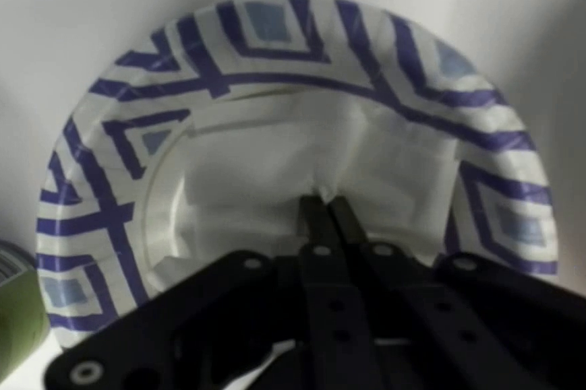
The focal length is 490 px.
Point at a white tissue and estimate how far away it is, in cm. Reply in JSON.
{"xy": [280, 147], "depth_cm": 16.9}
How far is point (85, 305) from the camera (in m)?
0.165
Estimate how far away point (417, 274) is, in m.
0.117
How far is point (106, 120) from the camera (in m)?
0.152
